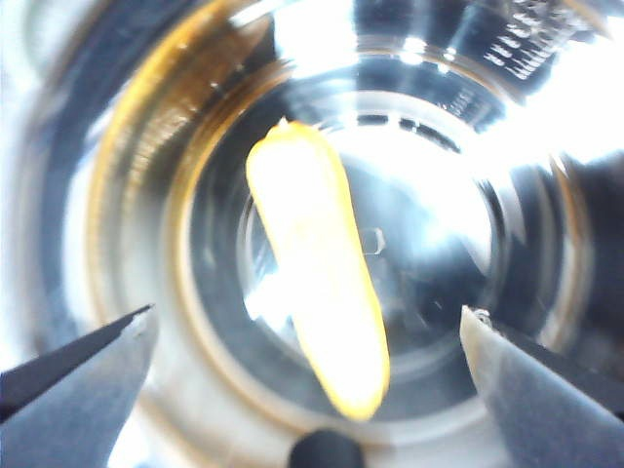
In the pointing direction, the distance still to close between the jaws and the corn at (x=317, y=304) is 0.052 metres.
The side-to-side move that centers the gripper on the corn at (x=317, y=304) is 0.002 metres to the left.
